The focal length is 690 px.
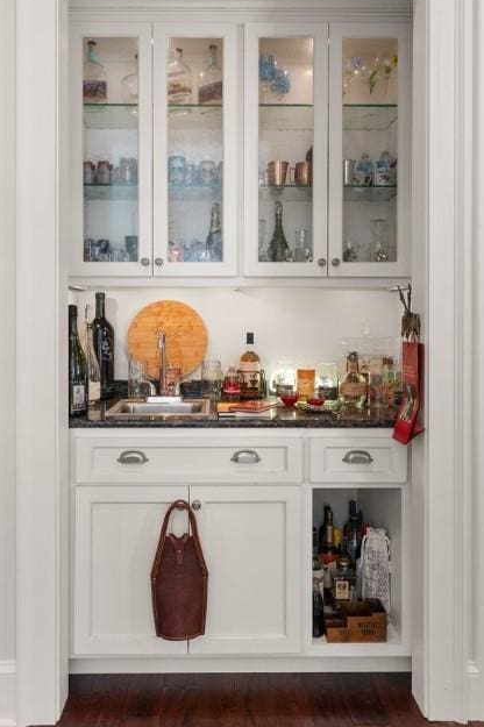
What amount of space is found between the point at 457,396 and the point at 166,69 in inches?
63.6

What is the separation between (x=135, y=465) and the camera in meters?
2.34

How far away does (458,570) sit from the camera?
7.22 ft

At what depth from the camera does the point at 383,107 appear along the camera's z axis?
2.68 metres

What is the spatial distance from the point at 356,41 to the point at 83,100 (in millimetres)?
1071

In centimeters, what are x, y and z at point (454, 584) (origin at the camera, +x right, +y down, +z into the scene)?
(66, 69, 220)

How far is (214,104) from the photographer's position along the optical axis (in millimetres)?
2675

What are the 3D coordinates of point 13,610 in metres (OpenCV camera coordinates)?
(-0.71, 0.77, 2.15)

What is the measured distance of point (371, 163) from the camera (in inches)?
106

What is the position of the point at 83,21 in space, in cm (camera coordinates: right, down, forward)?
(-60, -129, 259)

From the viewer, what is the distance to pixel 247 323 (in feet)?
9.95

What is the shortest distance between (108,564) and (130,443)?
413 millimetres

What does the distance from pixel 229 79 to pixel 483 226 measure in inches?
44.5

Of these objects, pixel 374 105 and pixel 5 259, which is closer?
pixel 5 259

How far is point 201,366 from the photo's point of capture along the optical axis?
3.00 metres

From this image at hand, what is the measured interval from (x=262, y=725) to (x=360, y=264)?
163 centimetres

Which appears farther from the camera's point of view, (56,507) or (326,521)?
(326,521)

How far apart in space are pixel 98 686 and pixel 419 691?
3.48 feet

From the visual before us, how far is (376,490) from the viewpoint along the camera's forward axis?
2.72m

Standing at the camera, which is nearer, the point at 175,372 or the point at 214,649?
the point at 214,649

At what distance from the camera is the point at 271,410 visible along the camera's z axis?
2.58 metres
